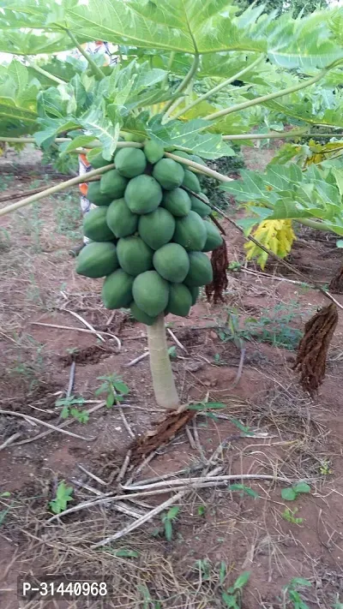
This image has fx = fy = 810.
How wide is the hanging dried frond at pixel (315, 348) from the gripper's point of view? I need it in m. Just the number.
0.099
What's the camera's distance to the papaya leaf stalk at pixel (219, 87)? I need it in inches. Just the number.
102.9
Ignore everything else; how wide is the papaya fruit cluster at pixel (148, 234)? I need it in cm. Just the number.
45.7
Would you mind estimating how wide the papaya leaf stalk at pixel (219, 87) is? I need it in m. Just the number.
0.020
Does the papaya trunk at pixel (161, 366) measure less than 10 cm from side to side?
Yep
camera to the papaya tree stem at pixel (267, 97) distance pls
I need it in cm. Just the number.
256.7
